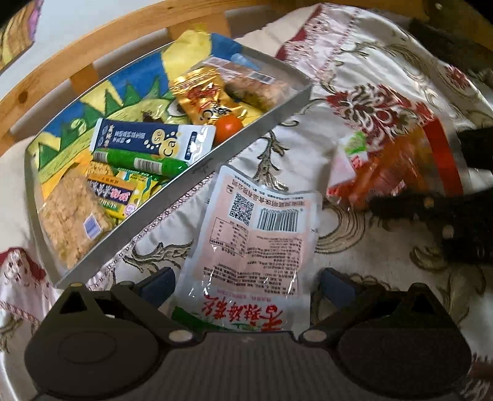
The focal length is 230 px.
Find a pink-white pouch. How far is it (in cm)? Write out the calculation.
Pixel: (247, 274)
Endpoints: (194, 246), (312, 258)
Span in pixels = √((312 − 194)² + (258 − 246)²) = 119 px
Actual span ≈ 8.0 cm
Distance from the camera = focal length × actual span ÷ span in pixels = 230 × 8.0 ÷ 119 = 15.5 cm
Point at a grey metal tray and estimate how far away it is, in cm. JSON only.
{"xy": [115, 240], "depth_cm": 17.1}
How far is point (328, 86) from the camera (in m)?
0.255
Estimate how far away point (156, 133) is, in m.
0.211
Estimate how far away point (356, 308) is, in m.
0.073
